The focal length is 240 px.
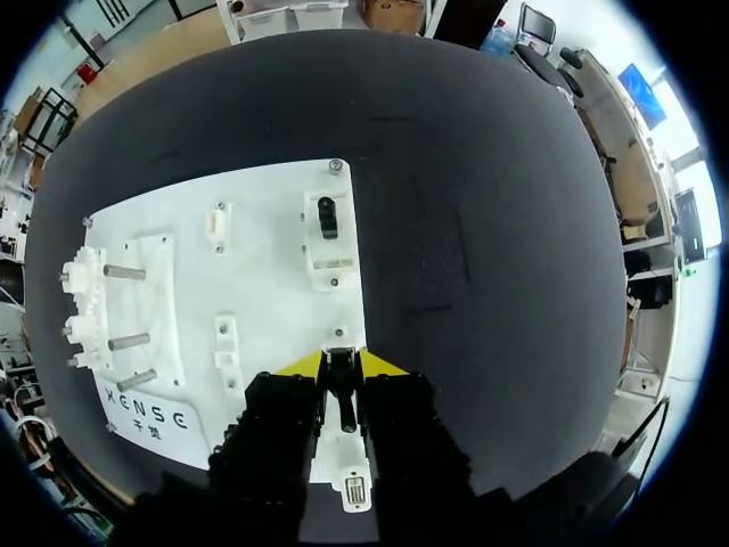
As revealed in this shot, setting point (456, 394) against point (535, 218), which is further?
point (535, 218)

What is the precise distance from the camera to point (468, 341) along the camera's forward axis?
164mm

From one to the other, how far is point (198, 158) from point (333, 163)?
0.123 meters

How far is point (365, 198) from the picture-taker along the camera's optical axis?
0.170 meters

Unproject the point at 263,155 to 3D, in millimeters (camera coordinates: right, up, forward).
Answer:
(-69, 88, 168)

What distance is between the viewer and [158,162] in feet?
0.527

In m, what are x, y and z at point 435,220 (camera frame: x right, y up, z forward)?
(0.064, 0.035, 0.172)

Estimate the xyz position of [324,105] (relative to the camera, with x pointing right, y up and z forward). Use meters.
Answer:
(-0.024, 0.141, 0.177)

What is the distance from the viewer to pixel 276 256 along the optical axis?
15.2cm

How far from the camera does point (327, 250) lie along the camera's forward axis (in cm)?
13.5

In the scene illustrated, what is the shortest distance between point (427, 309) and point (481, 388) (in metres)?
0.089

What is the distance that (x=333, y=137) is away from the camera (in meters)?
0.174

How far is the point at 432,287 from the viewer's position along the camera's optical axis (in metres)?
0.167

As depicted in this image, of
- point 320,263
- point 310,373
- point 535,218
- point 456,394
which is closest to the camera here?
point 310,373

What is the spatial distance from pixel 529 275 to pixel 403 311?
0.417 feet

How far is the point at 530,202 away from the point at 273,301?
0.244 metres

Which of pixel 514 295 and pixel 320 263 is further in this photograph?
pixel 514 295

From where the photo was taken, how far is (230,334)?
14.3 centimetres

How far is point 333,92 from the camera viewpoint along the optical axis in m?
0.180

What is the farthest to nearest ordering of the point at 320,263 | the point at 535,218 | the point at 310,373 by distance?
the point at 535,218
the point at 320,263
the point at 310,373

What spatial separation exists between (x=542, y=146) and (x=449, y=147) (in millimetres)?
152

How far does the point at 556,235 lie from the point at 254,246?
0.281 m
